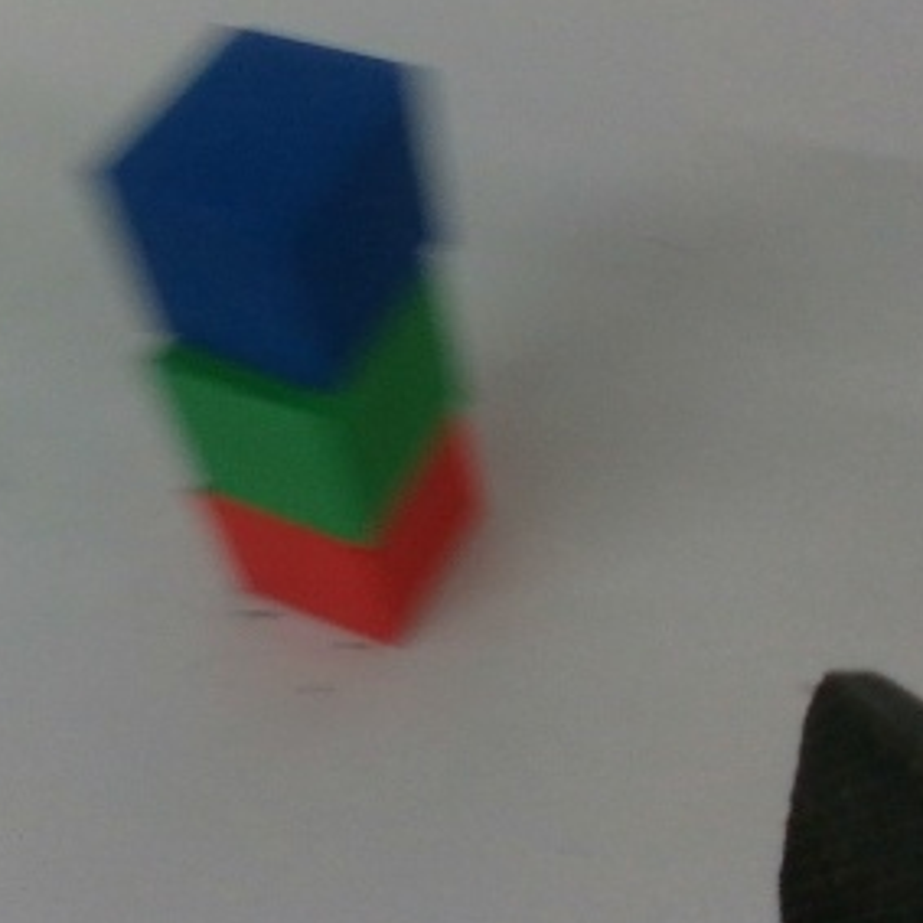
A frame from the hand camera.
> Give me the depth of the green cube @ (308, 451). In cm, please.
Looks like 32.7 centimeters.
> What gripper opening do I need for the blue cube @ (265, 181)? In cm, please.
6.4 centimeters, roughly.
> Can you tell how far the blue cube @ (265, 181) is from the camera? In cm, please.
28.8 centimeters, roughly.
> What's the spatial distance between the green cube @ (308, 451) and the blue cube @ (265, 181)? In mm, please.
Roughly 68 millimeters in a straight line.
